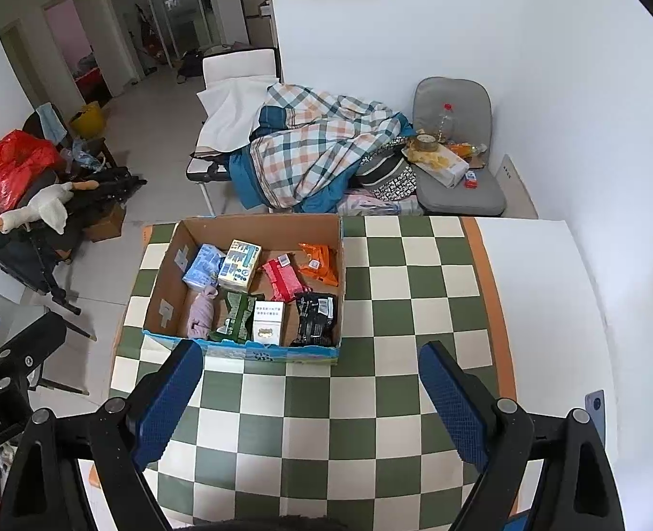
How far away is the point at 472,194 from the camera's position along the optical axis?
3.695 ft

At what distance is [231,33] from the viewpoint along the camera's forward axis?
286.1 cm

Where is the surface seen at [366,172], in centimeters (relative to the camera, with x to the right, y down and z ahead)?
(16.3, -37.2, 114.1)

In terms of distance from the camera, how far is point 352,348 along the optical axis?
0.54m

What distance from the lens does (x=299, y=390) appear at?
1.638 feet

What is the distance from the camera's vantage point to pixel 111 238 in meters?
1.67

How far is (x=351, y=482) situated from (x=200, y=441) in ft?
0.93

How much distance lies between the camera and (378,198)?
1.24 metres

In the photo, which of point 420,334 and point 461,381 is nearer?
point 461,381

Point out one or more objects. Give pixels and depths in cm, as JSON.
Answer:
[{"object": "green-and-white checked table", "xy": [388, 300], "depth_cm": 58.5}, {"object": "open cardboard box", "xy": [163, 272], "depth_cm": 51.6}]

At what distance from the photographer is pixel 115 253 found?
160.1 centimetres

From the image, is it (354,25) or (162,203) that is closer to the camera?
(354,25)

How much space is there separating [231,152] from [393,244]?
0.94 metres

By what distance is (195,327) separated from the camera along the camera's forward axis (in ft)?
1.64

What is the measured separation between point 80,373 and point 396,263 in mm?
1778

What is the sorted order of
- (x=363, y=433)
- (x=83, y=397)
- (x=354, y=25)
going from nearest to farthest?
(x=363, y=433) → (x=354, y=25) → (x=83, y=397)

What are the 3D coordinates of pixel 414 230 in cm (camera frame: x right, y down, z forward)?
(20.9, -8.3, 67.2)

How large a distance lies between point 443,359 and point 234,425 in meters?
0.49
